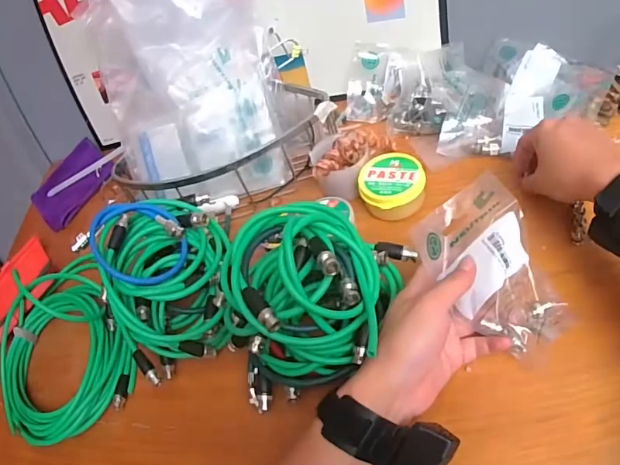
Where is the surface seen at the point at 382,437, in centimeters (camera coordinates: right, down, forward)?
(4.2, 14.2, 30.7)

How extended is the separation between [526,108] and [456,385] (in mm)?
355

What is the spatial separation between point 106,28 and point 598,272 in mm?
632

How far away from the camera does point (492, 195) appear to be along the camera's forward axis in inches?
15.77

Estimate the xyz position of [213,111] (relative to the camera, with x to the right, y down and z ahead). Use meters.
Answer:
(-0.118, -0.135, 0.537)

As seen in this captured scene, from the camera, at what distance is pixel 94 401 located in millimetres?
449

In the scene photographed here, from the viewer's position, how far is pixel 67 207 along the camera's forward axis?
685 millimetres

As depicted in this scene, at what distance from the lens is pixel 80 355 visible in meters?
0.552

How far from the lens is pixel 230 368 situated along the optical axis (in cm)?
44.3

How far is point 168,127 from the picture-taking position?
54.7 cm

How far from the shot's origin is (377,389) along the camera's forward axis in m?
0.312

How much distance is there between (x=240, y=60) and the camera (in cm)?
55.9

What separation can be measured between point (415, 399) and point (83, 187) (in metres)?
0.576

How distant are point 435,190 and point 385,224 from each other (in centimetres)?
7.0

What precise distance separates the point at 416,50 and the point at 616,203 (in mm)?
377

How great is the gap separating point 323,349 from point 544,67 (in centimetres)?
47.0

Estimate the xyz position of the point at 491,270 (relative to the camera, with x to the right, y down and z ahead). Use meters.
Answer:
(0.145, 0.032, 0.364)

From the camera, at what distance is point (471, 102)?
541mm
